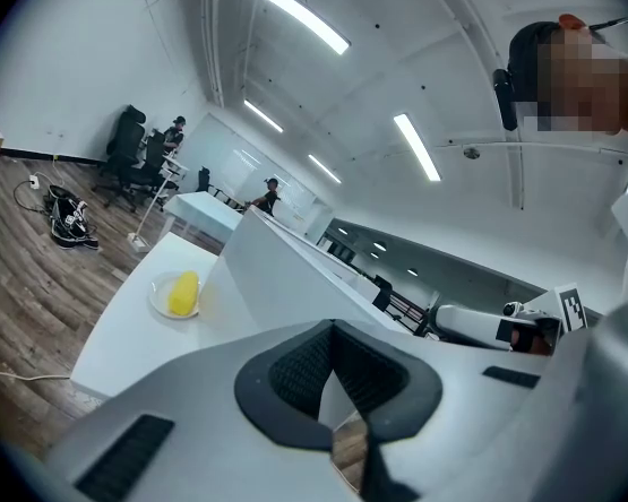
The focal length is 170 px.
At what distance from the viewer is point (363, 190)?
5401 millimetres

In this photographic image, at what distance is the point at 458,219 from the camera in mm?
2673

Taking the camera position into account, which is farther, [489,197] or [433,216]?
[433,216]

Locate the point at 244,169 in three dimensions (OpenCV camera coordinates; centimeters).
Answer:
(-213.6, -244.6, 469.9)

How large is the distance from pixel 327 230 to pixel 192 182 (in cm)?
460.5

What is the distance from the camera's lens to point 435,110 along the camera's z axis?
5.820 feet

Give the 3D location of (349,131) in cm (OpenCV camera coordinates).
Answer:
(85.6, -307.7, 372.3)

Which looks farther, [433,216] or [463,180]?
[433,216]

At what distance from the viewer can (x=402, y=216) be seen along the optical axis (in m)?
3.86

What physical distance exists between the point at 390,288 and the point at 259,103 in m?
5.96

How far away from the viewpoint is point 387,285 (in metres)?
2.14

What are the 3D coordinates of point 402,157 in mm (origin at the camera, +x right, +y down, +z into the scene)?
(2017, -2155, 3280)

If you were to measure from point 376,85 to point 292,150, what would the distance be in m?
3.65

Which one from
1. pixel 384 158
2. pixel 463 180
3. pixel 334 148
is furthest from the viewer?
pixel 334 148

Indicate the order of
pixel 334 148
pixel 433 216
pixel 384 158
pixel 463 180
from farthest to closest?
pixel 334 148 → pixel 384 158 → pixel 433 216 → pixel 463 180

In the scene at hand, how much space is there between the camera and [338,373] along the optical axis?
0.10 meters

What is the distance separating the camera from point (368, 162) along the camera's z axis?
4.33 meters

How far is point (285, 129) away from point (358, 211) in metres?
3.62

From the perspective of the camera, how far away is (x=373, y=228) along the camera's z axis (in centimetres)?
450.2

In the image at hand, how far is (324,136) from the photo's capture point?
4.36 m

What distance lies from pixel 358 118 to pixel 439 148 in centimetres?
208.0

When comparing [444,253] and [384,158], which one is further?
[384,158]

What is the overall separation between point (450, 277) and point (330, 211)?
183.25 inches
